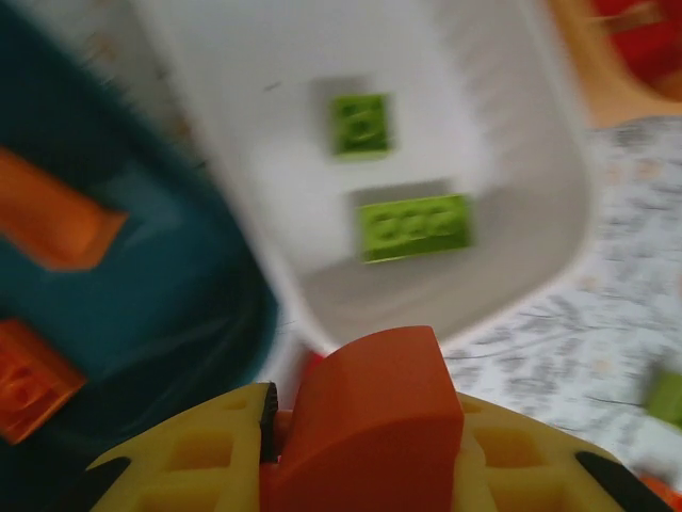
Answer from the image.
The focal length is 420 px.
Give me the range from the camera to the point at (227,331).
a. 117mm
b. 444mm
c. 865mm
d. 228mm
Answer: d
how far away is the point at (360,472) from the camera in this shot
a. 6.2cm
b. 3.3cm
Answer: a
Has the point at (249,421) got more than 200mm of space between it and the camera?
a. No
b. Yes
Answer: a
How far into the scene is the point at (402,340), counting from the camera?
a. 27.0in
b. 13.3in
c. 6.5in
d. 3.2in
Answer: d
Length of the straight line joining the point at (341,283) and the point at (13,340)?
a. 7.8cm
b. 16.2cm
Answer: b
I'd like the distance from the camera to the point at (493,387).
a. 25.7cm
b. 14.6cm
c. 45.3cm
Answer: a
